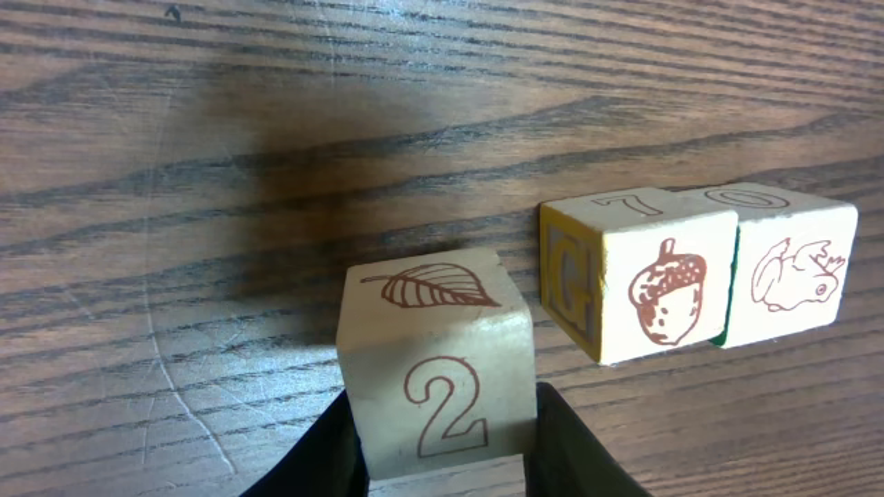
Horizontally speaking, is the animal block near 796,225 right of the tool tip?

yep

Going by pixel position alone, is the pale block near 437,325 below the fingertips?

nope

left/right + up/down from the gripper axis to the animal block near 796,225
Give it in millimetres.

right by 75 mm and up by 36 mm

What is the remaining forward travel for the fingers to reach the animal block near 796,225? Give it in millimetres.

15 mm

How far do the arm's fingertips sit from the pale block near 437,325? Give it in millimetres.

31 mm

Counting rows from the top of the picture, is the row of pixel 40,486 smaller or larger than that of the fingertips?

larger

